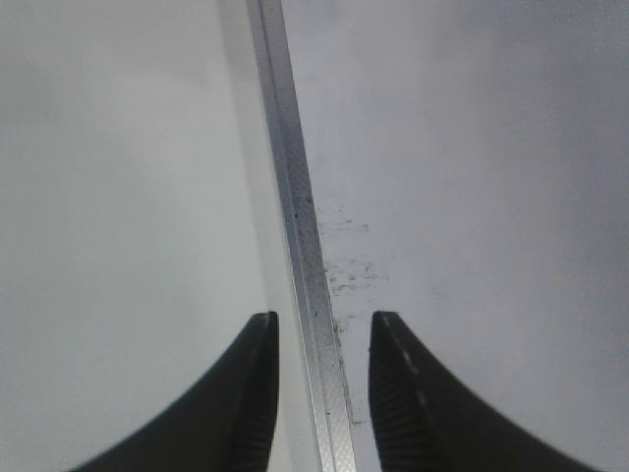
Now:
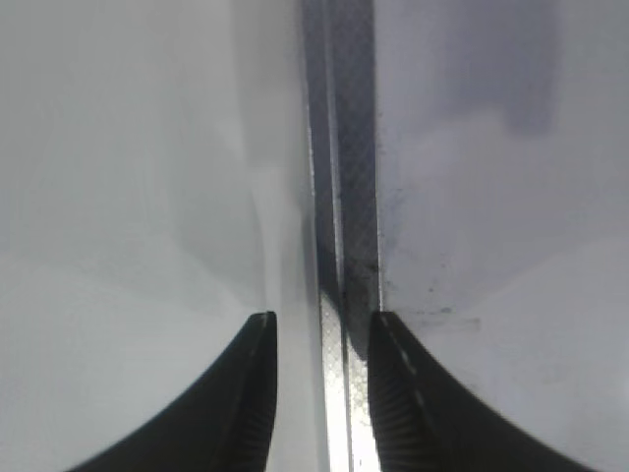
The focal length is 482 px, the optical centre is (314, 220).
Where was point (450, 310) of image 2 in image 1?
[355, 223]
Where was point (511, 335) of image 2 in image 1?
[391, 236]
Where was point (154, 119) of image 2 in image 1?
[193, 137]
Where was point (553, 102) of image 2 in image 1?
[388, 110]
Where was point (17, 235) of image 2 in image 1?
[124, 203]
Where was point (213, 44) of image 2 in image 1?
[221, 100]
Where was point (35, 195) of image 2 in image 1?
[134, 181]
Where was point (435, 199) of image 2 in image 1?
[338, 163]
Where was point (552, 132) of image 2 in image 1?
[390, 125]
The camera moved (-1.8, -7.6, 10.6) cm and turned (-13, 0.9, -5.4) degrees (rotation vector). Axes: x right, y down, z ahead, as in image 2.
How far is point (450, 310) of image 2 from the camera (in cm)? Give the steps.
Same point in image 1: (355, 223)
Lens distortion: small
With the camera's turn undone = (355, 223) rotated by (13, -0.9, 5.4) degrees = (353, 116)
Parallax in y = 116 - 310 = -194 px
Pixels from centre = 116 - 220 = -104 px
Depth = (focal length * move down - pixels from centre * move ahead) / parallax = (482 * (-7.6) - (-104) * 10.6) / (-194) = (-3663.2 - (-1102.4)) / (-194) = -2560.8 / (-194) = 13.2 cm
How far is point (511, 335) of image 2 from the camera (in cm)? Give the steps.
Same point in image 1: (391, 236)
Lens distortion: small
With the camera's turn undone = (391, 236) rotated by (13, -0.9, 5.4) degrees = (388, 133)
Parallax in y = 133 - 335 = -202 px
Pixels from centre = 133 - 220 = -87 px
Depth = (focal length * move down - pixels from centre * move ahead) / parallax = (482 * (-7.6) - (-87) * 10.6) / (-202) = (-3663.2 - (-922.2)) / (-202) = -2741 / (-202) = 13.6 cm
